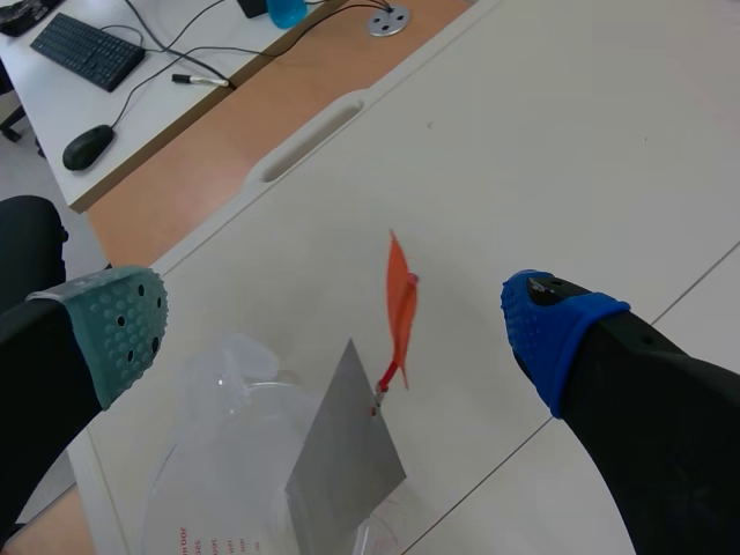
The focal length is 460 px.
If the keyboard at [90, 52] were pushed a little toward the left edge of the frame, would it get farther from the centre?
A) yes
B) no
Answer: A)
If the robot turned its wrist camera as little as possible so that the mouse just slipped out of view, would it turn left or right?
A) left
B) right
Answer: B)
